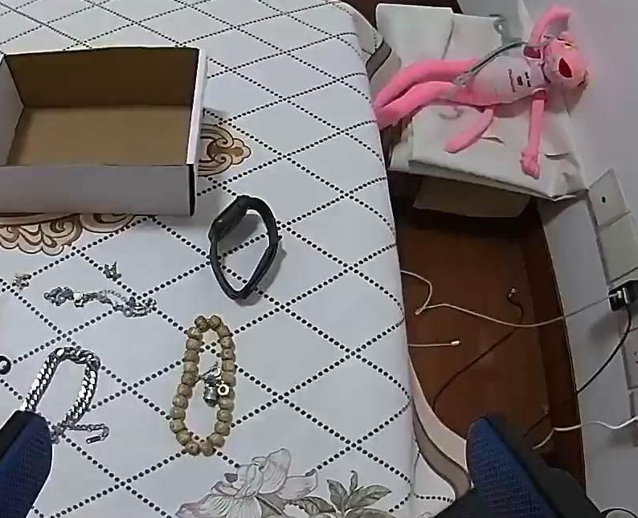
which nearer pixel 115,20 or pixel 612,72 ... Pixel 115,20.
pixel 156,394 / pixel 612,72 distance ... 32.0 inches.
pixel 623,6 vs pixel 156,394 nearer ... Pixel 156,394.
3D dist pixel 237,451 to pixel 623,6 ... 33.0 inches.
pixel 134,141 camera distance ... 15.4 inches.
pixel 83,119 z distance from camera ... 15.4 inches.
